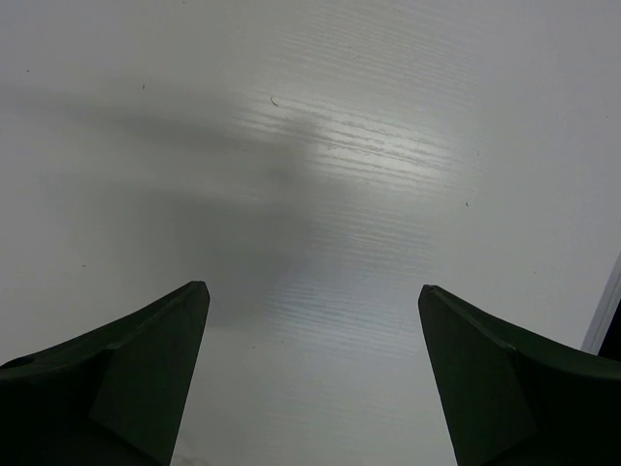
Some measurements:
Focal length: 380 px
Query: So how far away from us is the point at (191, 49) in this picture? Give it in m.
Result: Maybe 0.212 m.
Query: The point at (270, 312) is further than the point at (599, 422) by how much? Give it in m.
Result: 0.198 m, approximately.
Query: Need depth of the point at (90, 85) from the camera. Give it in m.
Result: The point at (90, 85) sits about 0.214 m away.
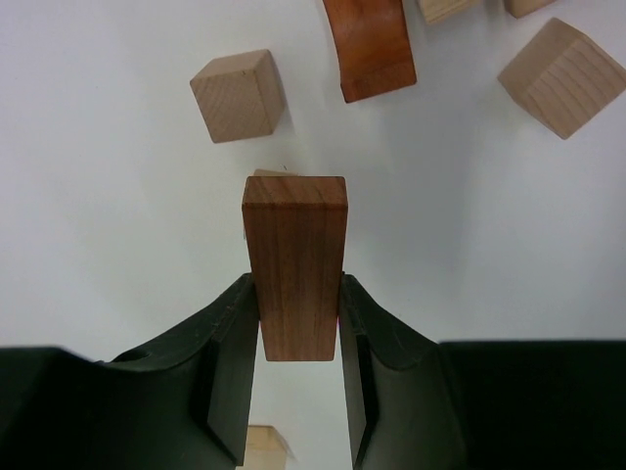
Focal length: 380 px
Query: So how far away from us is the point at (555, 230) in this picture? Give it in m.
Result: Maybe 0.223 m.
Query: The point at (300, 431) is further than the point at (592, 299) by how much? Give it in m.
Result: 0.189 m, approximately.
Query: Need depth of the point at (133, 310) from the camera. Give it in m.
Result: The point at (133, 310) sits about 0.325 m away.
